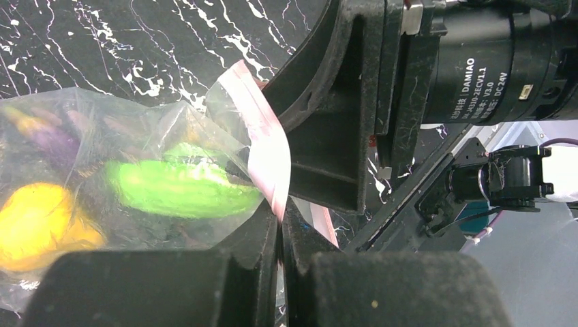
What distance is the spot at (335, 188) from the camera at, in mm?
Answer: 153
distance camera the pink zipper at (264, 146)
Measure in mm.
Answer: 138
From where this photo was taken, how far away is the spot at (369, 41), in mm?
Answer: 95
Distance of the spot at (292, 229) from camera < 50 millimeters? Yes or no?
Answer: No
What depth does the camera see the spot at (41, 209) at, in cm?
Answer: 25.1
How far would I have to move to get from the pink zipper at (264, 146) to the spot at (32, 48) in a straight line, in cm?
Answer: 33.0
